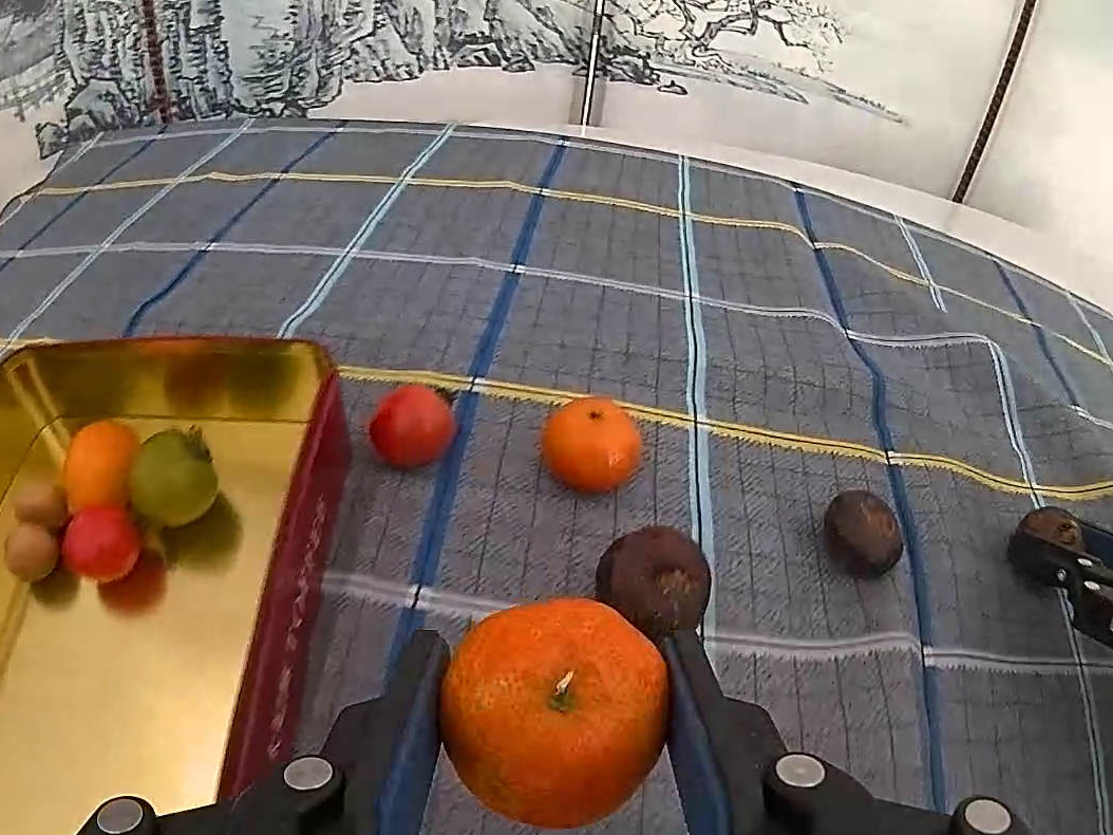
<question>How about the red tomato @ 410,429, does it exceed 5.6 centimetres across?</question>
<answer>No.</answer>
